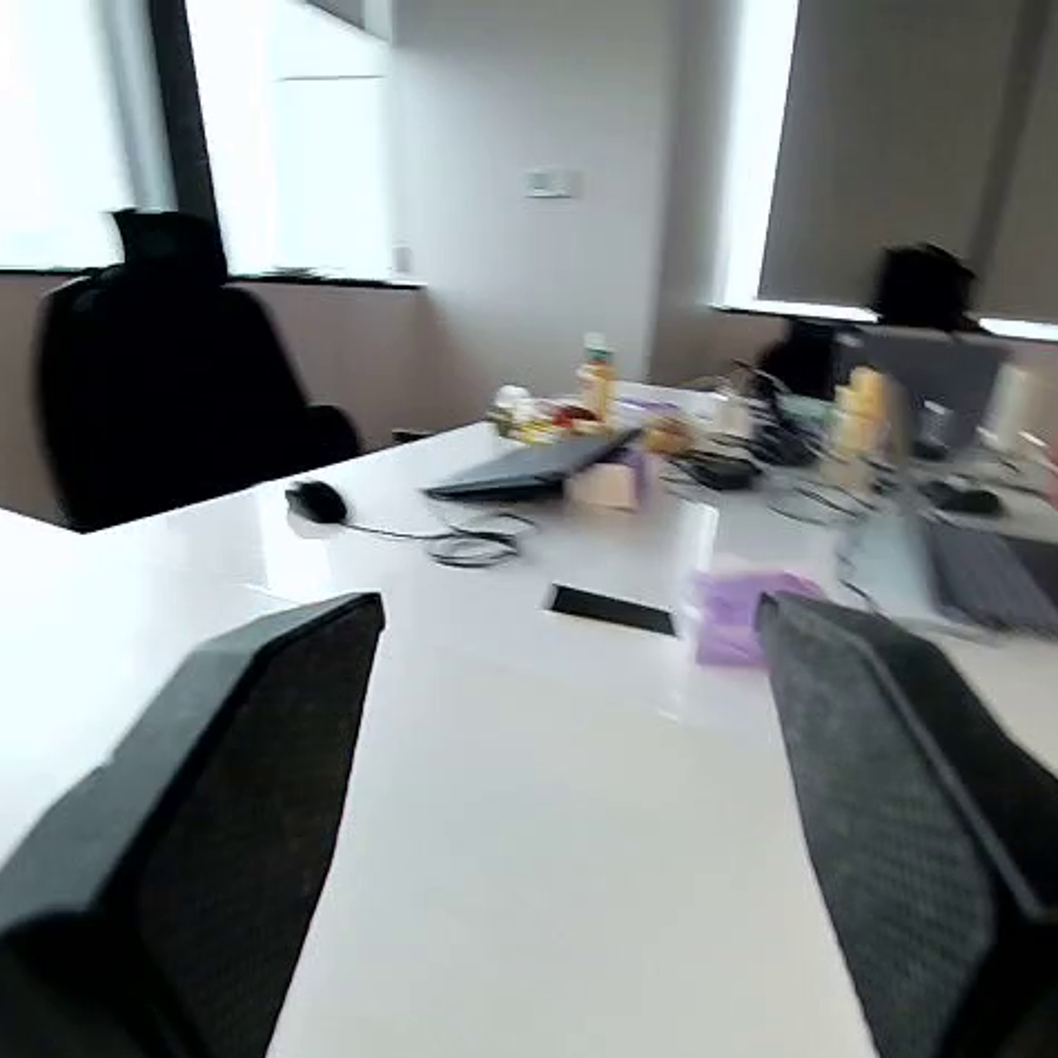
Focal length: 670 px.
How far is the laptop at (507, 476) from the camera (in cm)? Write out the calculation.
True size ≈ 24.5 cm
Edges: (426, 492), (608, 458)
Size in pixels = √((608 - 426)² + (492 - 458)²) = 185 px
Distance from the camera = focal length · true size / size in pixels = 670 · 24.5 / 185 = 88.7 cm
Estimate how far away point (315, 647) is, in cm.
8.3
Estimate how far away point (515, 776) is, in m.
0.42
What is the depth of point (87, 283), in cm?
125.0
